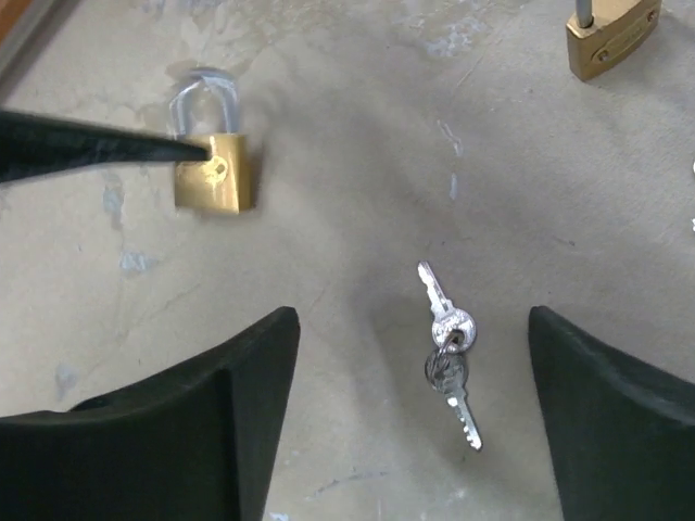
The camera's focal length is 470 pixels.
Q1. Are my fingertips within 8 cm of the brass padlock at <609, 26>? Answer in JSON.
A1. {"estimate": false}

